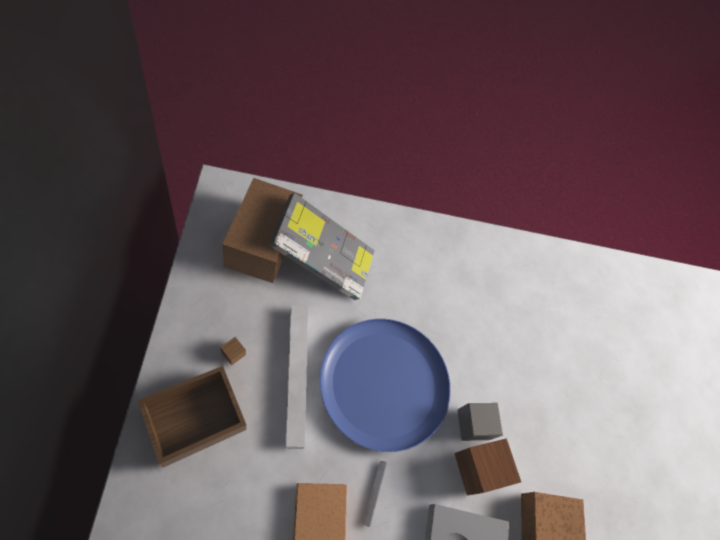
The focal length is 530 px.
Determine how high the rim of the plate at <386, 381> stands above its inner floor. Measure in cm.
1.2

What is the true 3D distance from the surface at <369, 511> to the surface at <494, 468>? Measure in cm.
15.8

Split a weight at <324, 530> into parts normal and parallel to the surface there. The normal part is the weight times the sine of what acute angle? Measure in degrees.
90

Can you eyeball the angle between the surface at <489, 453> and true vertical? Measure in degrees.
90

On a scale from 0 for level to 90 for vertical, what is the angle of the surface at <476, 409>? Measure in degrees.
0

